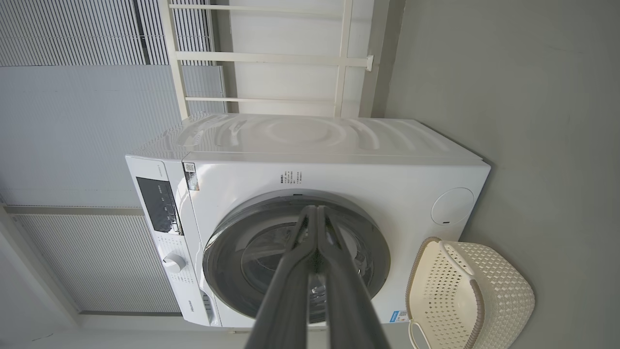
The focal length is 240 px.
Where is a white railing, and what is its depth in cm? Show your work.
Location: (341, 61)
Edge pixels: (168, 59), (372, 58)
Size in pixels = √((372 − 168)² + (59 − 58)²) = 204 px
Physical size ≈ 85.3 cm
Distance from the camera = focal length × physical size / size in pixels = 240 × 85.3 / 204 = 100.4 cm
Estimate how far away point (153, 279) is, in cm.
167.5
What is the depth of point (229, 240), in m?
0.512
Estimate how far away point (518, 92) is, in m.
0.446
